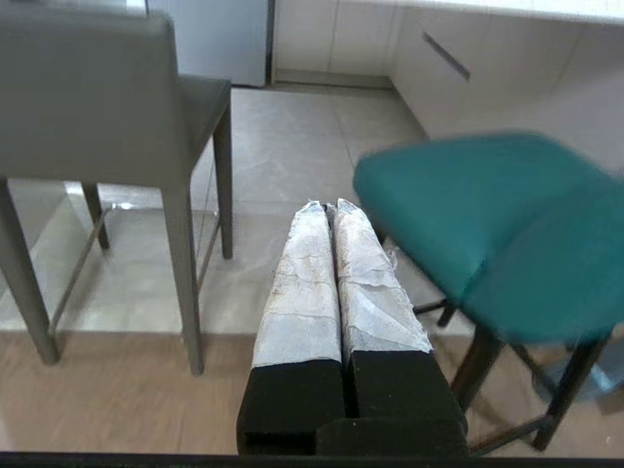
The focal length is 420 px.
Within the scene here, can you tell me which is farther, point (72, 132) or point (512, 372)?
point (512, 372)

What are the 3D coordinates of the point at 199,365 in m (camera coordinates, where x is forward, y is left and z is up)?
(1.010, 0.270, -0.319)

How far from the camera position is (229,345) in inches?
43.88

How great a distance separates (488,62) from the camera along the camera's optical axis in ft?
5.002

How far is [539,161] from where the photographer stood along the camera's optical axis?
2.346 ft

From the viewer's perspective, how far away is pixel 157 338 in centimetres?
109.9

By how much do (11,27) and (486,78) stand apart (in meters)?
1.444

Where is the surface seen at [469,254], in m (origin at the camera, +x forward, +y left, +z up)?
(0.526, -0.191, -0.026)

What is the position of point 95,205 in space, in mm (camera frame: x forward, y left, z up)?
(1209, 628, 81)

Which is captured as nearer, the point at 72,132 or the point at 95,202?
the point at 72,132

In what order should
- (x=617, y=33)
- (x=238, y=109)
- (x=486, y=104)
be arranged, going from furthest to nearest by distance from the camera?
(x=238, y=109) > (x=486, y=104) > (x=617, y=33)

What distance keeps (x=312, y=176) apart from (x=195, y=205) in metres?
0.517

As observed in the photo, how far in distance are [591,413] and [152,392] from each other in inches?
42.69

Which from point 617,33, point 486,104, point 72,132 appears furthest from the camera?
point 486,104

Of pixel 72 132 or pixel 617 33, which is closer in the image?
pixel 72 132

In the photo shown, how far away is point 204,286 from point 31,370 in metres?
0.480

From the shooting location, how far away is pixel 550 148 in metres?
0.763

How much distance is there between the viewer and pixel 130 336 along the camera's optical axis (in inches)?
42.94

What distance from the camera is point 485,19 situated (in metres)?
1.563

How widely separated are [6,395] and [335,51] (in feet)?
7.468

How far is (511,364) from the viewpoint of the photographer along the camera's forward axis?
1.175 m

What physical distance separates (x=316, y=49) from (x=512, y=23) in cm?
130.4

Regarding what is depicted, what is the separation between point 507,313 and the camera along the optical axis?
49.7 centimetres
